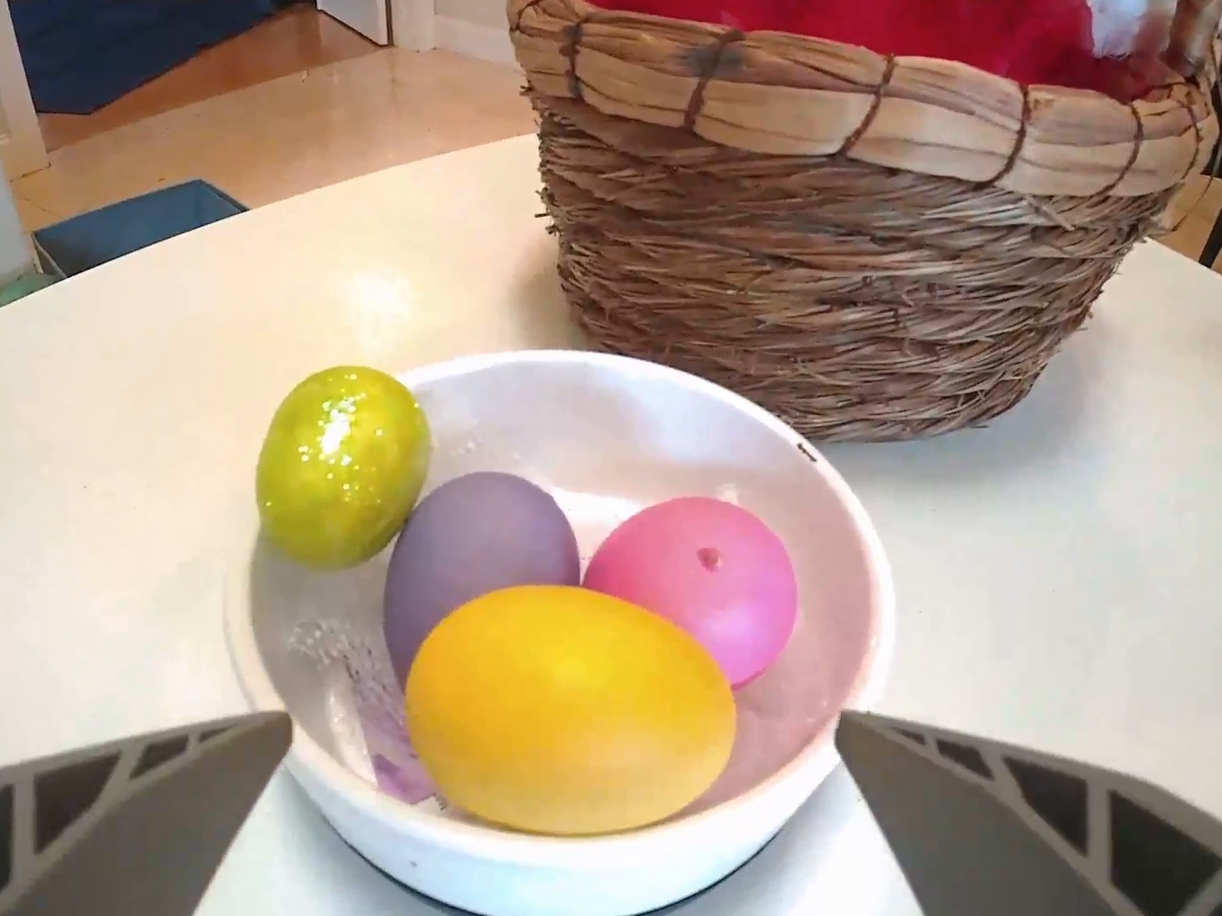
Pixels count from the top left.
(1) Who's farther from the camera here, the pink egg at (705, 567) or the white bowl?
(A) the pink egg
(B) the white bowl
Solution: B
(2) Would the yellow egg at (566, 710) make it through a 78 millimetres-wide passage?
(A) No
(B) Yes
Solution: B
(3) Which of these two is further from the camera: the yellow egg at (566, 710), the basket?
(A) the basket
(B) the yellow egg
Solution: A
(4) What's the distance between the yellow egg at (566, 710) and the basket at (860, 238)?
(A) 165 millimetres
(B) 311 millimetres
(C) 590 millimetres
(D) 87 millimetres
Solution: A
